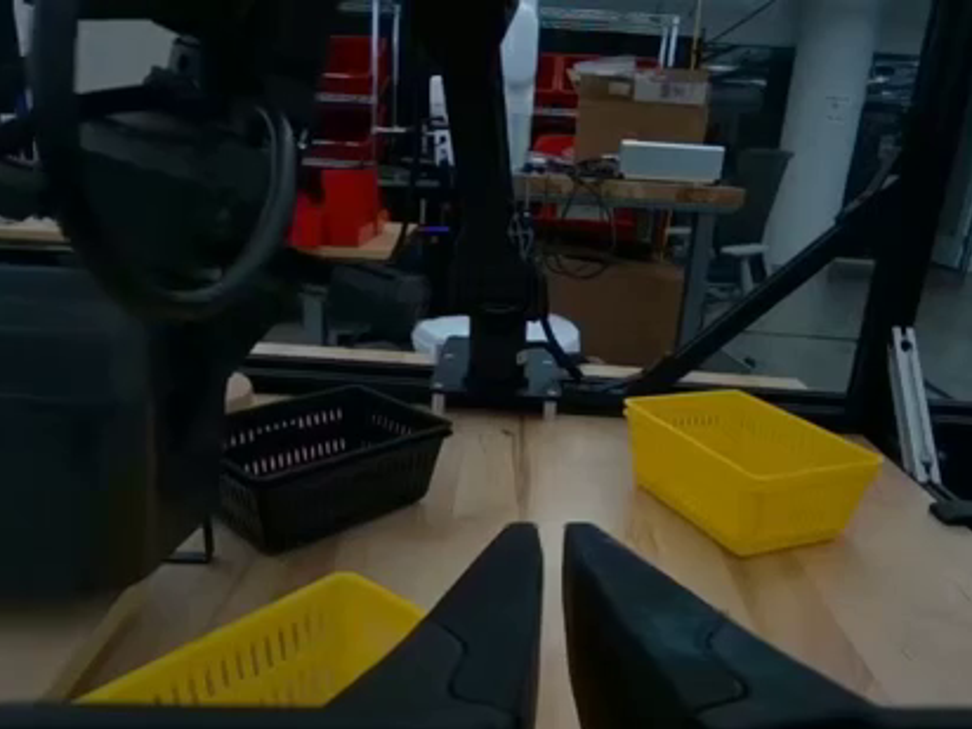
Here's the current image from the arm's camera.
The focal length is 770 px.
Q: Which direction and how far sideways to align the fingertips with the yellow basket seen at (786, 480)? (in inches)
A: 7.0 in to the right or so.
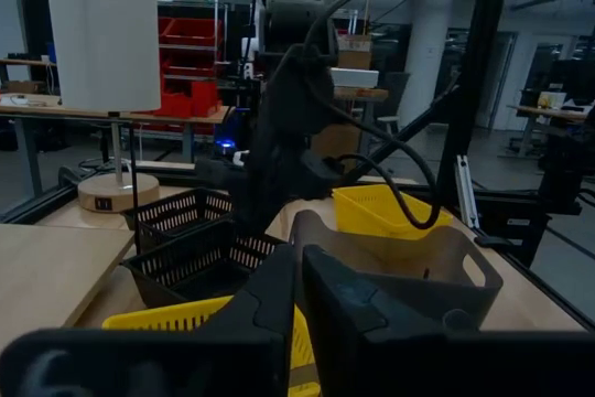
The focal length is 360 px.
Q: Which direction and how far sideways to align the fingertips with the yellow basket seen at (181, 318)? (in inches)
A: 3.4 in to the left or so.
